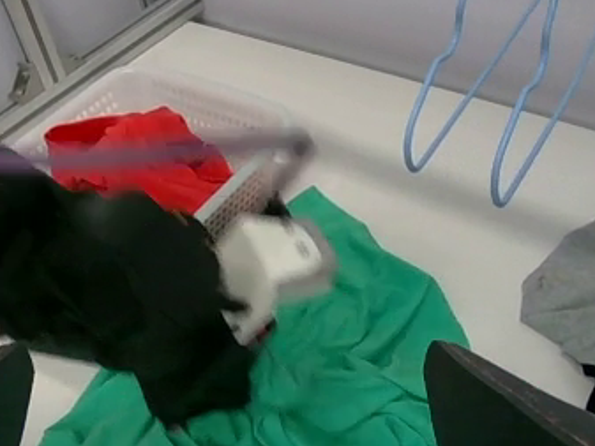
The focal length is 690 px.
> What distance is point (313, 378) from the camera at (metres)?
0.580
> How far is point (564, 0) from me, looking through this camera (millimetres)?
797
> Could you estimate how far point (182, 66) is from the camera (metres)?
1.026
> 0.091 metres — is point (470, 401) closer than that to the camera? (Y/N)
N.
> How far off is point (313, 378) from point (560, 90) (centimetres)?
50.3
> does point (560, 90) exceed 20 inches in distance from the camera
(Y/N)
Y.
